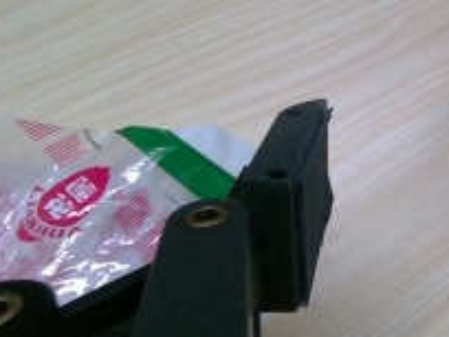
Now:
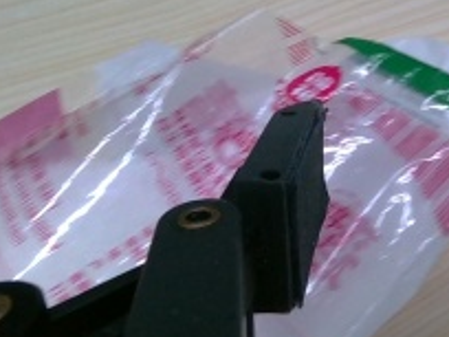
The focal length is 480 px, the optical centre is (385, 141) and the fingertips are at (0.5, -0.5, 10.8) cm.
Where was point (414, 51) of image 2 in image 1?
[201, 143]
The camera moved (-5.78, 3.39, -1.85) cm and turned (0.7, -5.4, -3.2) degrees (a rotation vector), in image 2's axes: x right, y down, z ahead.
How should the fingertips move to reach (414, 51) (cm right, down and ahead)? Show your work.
Same point in image 1: (201, 143)
Lens distortion: small
With the camera's turn undone = (201, 143) rotated by (-0.7, 5.4, 3.2) degrees = (251, 140)
Disparity in x = 251 - 414 = -163 px
Pixels from centre = 251 - 385 = -134 px
Depth = (focal length * move right - pixels from centre * move ahead) / disparity = (480 * (-5.78) - (-134) * (-1.85)) / (-163) = (-2774.4 - 247.9) / (-163) = -3022.3 / (-163) = 18.5 cm
Right of the camera = (x - centre x) * depth / focal length = (414 - 385) * 18.5 / 480 = 1.1 cm
Down from the camera = (y - centre y) * depth / focal length = (51 - 141) * 18.5 / 480 = -3.5 cm
From the fingertips = (right, down, depth) - fingertips = (1.1, -3.5, 18.5) - (0.5, -0.5, 10.8) = (0.6, -3.0, 7.7) cm
Would the fingertips close on that exact spot? no
